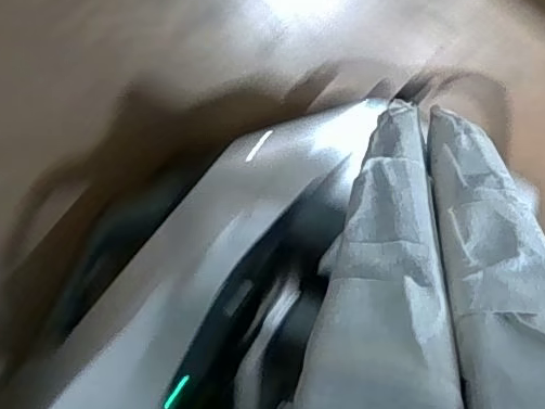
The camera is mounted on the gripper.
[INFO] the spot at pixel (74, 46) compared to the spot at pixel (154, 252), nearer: The spot at pixel (154, 252).
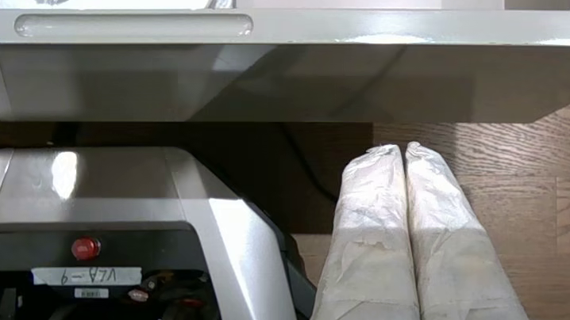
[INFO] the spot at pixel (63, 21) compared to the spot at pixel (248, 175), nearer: The spot at pixel (63, 21).
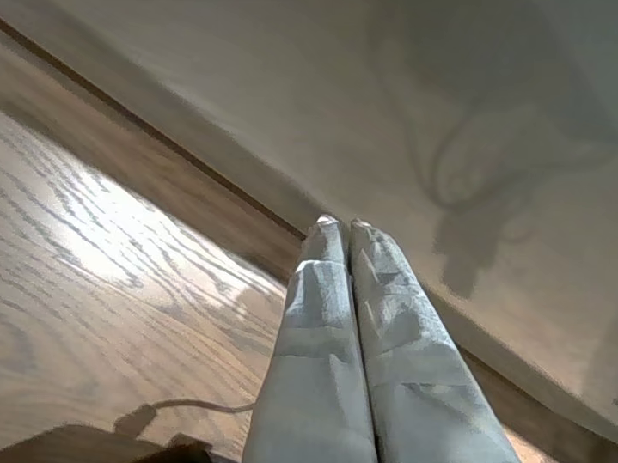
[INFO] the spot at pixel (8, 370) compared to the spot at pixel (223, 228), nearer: The spot at pixel (8, 370).
